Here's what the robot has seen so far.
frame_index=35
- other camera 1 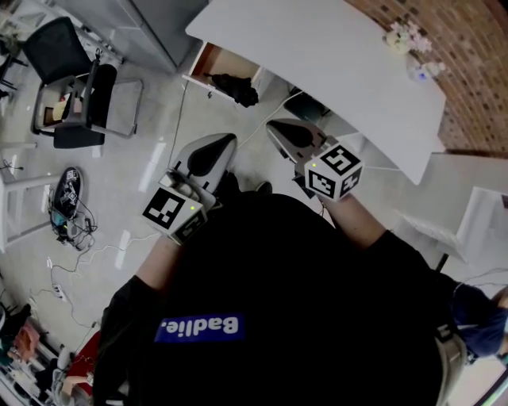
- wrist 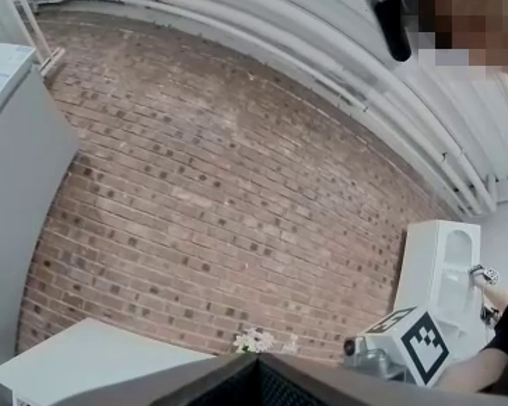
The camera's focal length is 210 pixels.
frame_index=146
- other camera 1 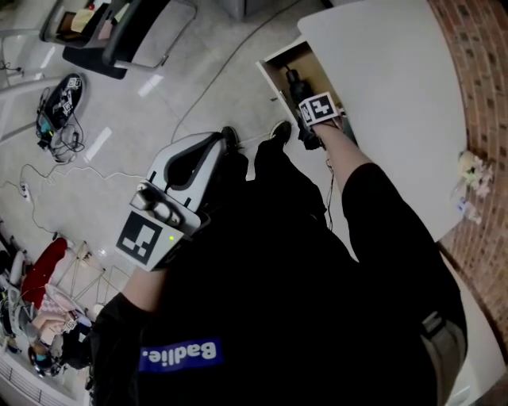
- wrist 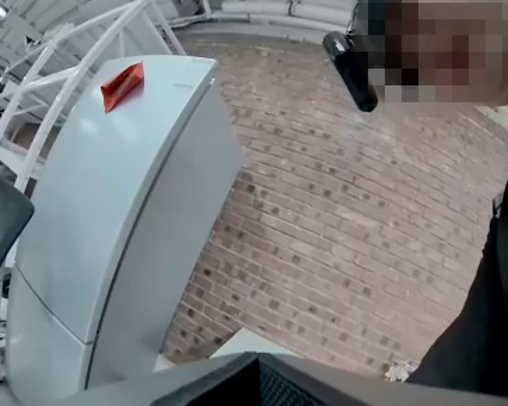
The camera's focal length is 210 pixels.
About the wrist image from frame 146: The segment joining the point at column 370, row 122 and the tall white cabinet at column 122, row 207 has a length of 123 centimetres.
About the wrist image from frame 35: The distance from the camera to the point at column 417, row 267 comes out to 125 centimetres.
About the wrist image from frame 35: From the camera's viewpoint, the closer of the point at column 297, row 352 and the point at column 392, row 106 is the point at column 297, row 352.
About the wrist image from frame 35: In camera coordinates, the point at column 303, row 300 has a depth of 109 centimetres.
